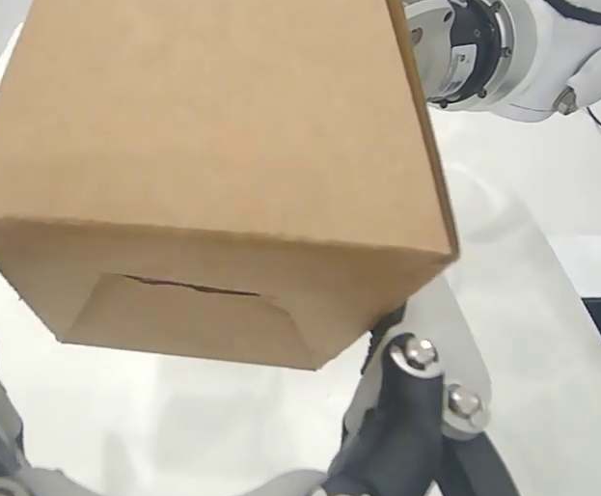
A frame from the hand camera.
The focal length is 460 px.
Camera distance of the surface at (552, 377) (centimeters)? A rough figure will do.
About 41 centimeters from the camera.

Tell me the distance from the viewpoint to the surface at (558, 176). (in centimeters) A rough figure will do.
156 centimeters.

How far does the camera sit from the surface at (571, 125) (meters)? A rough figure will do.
I'd say 1.72 meters.

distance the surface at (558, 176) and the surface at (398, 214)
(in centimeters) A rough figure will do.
I'd say 167 centimeters.

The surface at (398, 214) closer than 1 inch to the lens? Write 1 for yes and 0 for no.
0

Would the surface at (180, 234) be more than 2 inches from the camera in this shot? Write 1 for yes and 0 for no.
1

